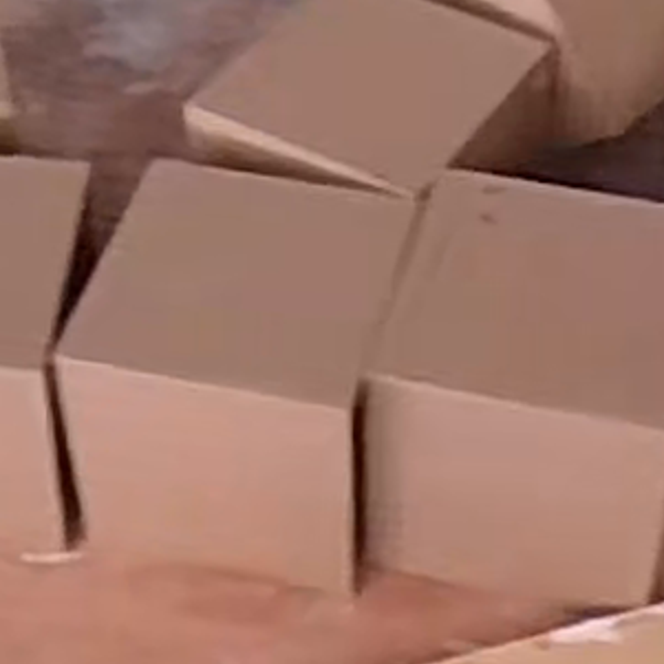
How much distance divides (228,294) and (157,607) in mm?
130

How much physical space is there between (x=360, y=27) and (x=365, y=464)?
215 millimetres

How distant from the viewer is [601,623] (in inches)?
24.97

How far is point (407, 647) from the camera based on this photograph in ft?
2.088

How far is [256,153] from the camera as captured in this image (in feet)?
2.237

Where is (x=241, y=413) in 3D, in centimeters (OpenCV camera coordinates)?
(-3.2, 2.9, 59.9)

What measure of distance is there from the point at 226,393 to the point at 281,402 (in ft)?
0.065

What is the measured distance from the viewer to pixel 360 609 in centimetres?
64.3

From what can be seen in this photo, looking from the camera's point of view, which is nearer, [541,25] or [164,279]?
[164,279]

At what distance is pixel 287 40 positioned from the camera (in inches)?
28.58

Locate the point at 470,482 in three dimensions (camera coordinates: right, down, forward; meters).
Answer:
(0.048, 0.052, 0.595)

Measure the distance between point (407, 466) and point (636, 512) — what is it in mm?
81

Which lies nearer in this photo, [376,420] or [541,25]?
[376,420]

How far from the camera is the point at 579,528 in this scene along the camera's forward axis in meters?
0.598

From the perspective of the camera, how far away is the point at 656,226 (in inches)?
25.05

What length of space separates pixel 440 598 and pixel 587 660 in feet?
0.197

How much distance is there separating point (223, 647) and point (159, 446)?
8.2 centimetres

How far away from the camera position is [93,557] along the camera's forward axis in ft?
2.195

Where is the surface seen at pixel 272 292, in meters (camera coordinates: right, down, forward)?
(-0.022, -0.014, 0.616)

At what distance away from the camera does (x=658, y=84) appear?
0.740 m
